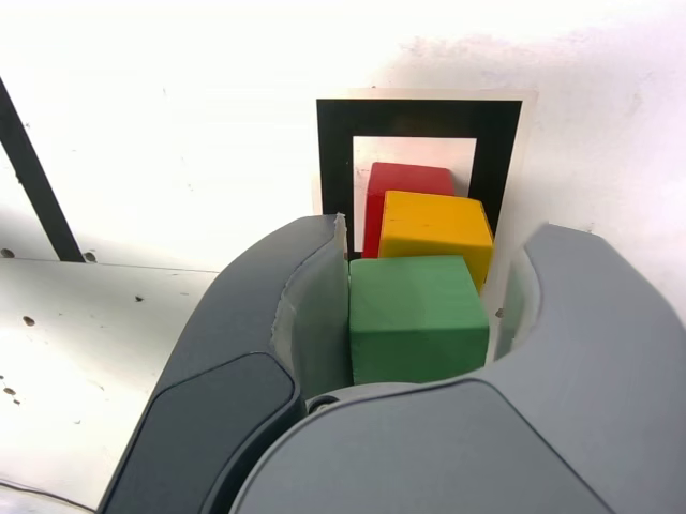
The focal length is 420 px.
the depth at the spot at <452, 67>? Use a full sentence.
The camera sees the spot at <452, 67> at a depth of 19.0 centimetres.
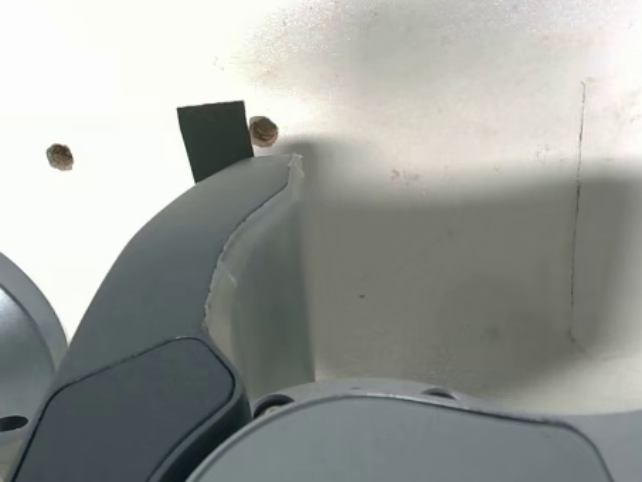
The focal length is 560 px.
the depth at the spot at <567, 272>? Use a full sentence.
The camera sees the spot at <567, 272> at a depth of 17.6 centimetres.
